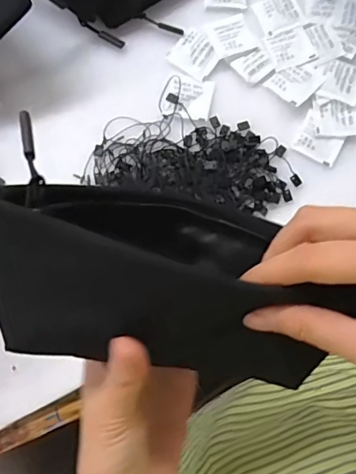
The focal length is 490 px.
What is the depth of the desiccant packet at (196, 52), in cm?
43.9
